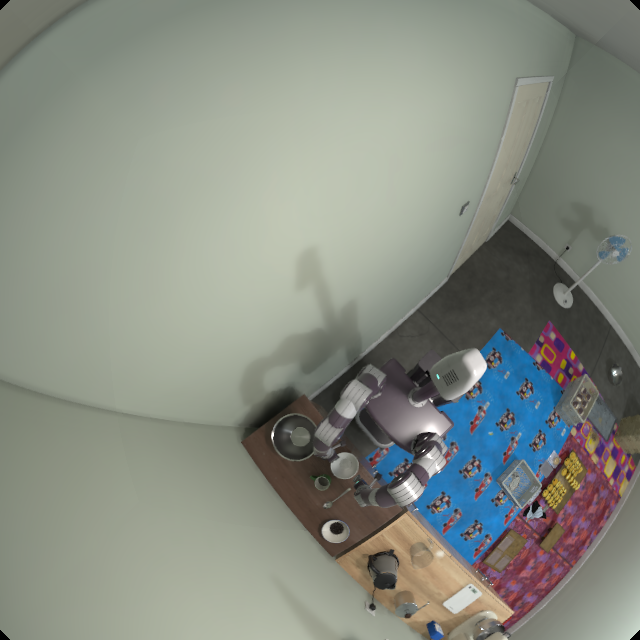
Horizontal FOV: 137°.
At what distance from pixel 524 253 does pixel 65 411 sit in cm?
389.2

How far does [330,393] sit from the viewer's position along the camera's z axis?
2.29 meters

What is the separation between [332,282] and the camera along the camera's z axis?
1.05 m

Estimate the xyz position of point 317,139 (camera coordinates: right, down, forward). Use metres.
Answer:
(-0.006, -0.408, 0.512)

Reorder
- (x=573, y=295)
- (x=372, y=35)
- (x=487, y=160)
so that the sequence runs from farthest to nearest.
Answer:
(x=573, y=295)
(x=487, y=160)
(x=372, y=35)

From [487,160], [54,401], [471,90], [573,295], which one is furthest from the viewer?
[573,295]

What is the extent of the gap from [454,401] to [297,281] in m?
0.72

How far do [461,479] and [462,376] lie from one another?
2.01 meters

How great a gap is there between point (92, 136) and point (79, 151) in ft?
0.10

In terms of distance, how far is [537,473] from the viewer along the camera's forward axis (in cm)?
162.1

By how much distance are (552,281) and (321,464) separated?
3.15 metres

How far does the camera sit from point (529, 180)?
6.791 feet

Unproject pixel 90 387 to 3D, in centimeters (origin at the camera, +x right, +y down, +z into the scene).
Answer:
(-65.3, 19.2, 55.0)

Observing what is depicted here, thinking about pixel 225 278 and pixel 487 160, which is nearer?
pixel 225 278

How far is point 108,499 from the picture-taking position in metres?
0.42

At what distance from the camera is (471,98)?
65.8 cm

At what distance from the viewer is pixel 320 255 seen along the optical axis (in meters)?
0.86

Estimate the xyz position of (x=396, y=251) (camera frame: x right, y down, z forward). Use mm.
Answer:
(368, -330, 1227)

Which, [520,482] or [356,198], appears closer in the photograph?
[356,198]

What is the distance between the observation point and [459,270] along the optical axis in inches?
100.18

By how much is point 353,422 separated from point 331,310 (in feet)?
4.33

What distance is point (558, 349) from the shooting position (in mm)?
2017

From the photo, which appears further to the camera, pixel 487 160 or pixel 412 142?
pixel 487 160
